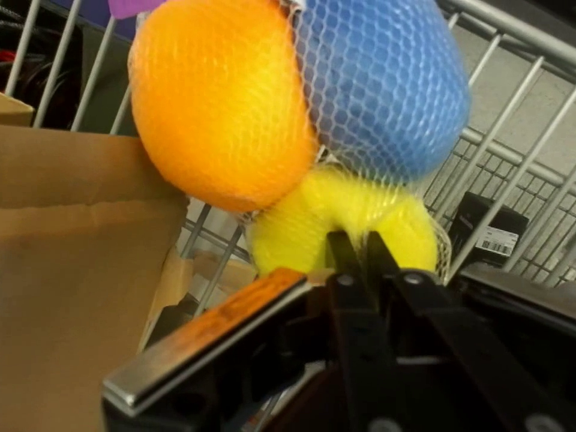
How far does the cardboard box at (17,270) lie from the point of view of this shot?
around 150 mm

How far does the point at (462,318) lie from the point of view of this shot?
around 102 mm

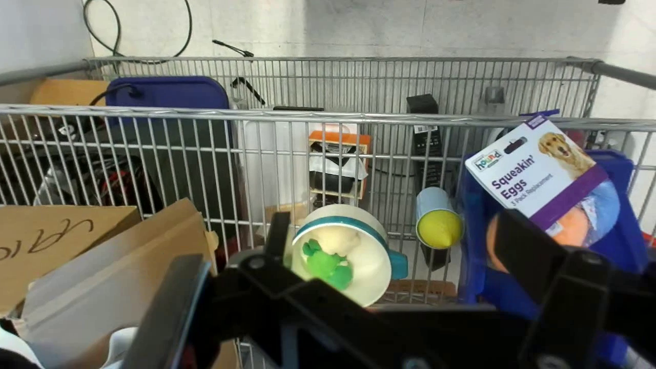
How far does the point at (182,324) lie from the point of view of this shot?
around 88 mm

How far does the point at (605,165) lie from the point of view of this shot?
around 327 mm

